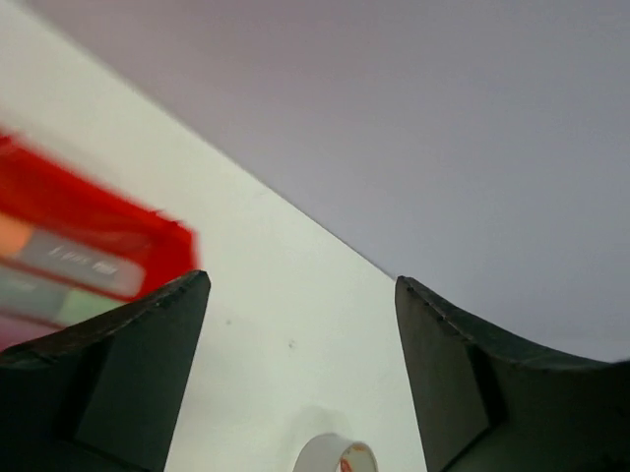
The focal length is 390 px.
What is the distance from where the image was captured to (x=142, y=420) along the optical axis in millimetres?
98

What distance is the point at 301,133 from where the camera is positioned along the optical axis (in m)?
0.33

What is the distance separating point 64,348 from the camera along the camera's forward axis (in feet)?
0.24

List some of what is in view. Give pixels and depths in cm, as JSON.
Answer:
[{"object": "grey tape roll", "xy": [333, 453], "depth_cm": 35.8}]

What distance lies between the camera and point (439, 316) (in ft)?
0.33

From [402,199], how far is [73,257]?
11.46 inches

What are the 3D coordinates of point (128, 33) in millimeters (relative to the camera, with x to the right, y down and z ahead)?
(-125, -138, 256)

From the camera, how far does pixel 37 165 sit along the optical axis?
18.0 cm

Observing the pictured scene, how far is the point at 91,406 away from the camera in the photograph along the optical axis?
0.07 meters

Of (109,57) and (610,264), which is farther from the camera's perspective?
(610,264)

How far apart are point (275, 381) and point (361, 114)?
25.2 centimetres

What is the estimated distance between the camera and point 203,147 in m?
0.35

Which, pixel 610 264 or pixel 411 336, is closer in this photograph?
pixel 411 336

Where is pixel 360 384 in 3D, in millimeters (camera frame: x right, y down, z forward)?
(56, 178, 471)

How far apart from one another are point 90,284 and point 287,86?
19.0 centimetres

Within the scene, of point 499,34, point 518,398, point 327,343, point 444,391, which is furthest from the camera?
point 327,343

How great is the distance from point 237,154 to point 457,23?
0.694 ft

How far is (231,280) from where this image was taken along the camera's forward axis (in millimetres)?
349
